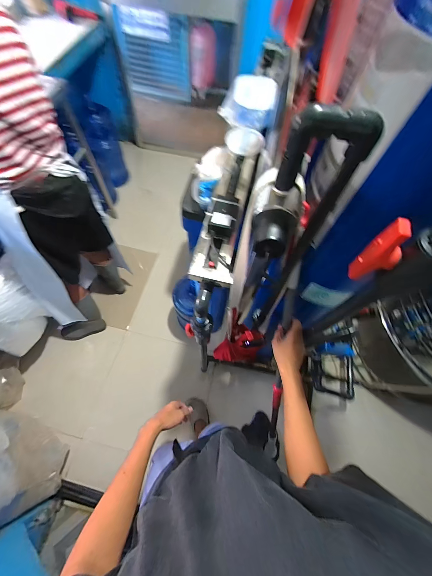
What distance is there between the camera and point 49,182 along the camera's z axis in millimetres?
728

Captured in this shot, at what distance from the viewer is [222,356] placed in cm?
83.1

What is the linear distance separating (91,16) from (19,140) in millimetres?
1413

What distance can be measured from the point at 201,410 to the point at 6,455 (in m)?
0.81

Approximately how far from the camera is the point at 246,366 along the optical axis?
1.34m

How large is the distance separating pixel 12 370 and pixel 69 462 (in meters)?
0.55

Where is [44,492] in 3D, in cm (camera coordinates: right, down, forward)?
(-68.9, 81.9, 93.4)

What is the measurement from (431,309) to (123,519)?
116.8cm

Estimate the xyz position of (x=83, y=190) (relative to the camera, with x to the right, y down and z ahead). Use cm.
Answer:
(-47.0, -34.6, 82.8)

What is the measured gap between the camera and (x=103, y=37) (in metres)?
1.46

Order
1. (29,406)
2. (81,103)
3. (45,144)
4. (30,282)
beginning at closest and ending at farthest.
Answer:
(45,144)
(30,282)
(29,406)
(81,103)

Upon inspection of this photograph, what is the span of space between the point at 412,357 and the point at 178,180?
1838 millimetres

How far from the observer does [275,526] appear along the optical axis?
0.23 metres

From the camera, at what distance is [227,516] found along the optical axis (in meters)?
0.26

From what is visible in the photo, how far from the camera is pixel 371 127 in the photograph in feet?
0.73

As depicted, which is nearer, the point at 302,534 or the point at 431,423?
the point at 302,534

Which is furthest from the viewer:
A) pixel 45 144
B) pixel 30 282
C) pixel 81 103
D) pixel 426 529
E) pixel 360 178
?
pixel 81 103

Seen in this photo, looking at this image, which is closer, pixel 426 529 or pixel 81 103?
pixel 426 529

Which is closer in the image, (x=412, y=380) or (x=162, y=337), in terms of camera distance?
(x=412, y=380)

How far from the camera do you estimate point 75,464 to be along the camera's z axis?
1.13m

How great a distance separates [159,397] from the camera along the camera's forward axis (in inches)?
51.75

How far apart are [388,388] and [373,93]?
1489 mm

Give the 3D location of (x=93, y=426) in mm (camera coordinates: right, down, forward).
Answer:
(-655, 738, 1247)
